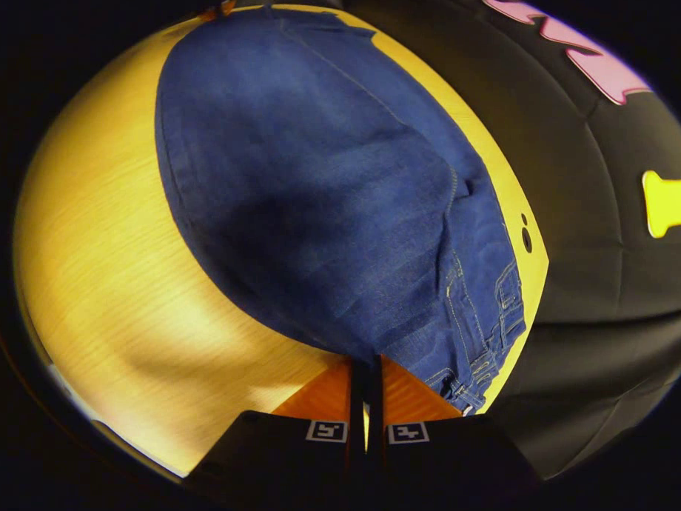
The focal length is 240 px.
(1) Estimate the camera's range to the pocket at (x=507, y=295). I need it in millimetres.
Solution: 236
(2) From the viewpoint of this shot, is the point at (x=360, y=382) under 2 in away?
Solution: no
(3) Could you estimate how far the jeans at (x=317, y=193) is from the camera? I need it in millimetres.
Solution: 136
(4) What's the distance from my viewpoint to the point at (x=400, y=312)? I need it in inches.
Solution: 6
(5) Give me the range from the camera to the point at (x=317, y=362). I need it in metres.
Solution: 0.13
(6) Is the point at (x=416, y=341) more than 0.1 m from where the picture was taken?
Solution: yes
